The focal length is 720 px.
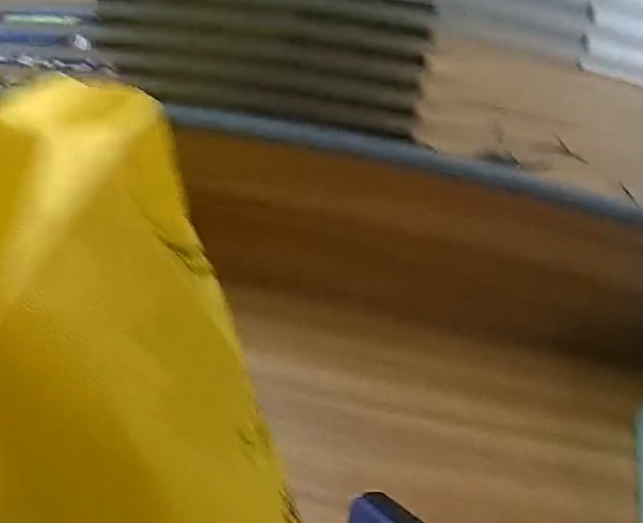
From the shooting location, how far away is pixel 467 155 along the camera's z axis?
53.2cm

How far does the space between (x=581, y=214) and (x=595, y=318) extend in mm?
100

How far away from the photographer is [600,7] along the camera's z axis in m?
0.450

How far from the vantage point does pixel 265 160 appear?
1.716ft

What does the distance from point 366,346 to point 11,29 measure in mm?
381

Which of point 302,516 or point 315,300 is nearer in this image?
point 302,516

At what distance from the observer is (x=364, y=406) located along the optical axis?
52.4 centimetres

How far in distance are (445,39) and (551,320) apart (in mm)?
233

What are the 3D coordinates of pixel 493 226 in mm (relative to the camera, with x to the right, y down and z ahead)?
(128, -26, 529)

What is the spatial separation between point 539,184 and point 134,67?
1.031ft

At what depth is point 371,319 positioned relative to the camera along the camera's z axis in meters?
0.586

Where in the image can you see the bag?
(48, 399)

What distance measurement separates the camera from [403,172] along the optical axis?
51.3 cm

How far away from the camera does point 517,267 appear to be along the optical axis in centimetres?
54.8

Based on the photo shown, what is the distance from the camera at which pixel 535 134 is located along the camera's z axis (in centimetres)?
51.6

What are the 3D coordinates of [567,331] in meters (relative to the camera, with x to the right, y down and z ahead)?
(0.205, 0.053, 0.579)
